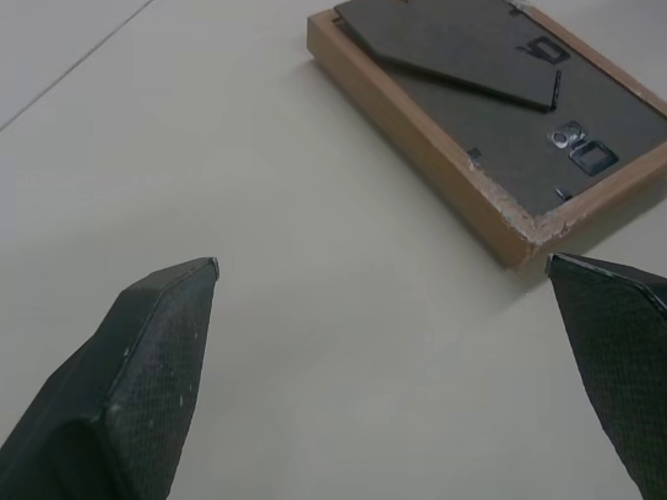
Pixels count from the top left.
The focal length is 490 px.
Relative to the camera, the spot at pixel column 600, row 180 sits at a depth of 211 millimeters.
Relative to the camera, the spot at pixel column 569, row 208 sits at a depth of 201 millimeters.
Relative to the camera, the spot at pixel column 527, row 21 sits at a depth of 273 millimeters.
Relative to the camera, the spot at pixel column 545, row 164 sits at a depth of 213 millimeters.
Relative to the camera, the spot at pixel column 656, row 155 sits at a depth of 221 millimeters.
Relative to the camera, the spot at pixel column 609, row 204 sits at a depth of 210 millimeters.
